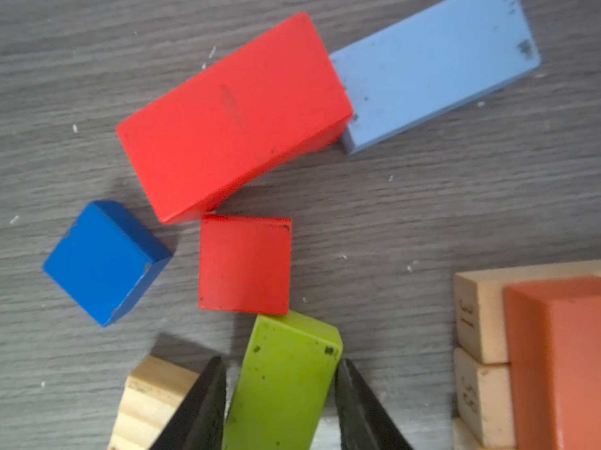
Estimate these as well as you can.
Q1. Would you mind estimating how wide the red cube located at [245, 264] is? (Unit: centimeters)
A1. Close to 3.0 cm.

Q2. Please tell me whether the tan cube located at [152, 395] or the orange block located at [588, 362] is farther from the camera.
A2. Probably the tan cube.

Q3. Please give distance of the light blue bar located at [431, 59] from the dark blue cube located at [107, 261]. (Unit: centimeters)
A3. I get 12.1 cm.

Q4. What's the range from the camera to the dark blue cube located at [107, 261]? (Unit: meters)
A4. The depth is 0.094 m.

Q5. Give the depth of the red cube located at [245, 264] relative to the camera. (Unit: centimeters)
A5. 8.9 cm or so.

